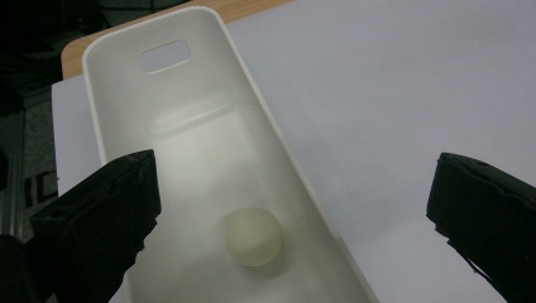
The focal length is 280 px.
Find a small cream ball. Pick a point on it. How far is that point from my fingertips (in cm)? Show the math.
Where the fingertips would meet: at (291, 169), depth ~ 11.4 cm
Small cream ball: at (253, 235), depth ~ 20.8 cm
Ahead = object depth - fingertip depth = 20.8 - 11.4 = 9.4 cm
Right of the fingertips ~ -2.1 cm
Down from the fingertips ~ 5.6 cm
Total distance = sqrt(ahead**2 + right**2 + down**2) = sqrt(9.4**2 + (-2.1)**2 + 5.6**2) = 11.1 cm
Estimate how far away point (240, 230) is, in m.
0.210
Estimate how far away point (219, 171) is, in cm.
24.2
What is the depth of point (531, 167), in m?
0.225
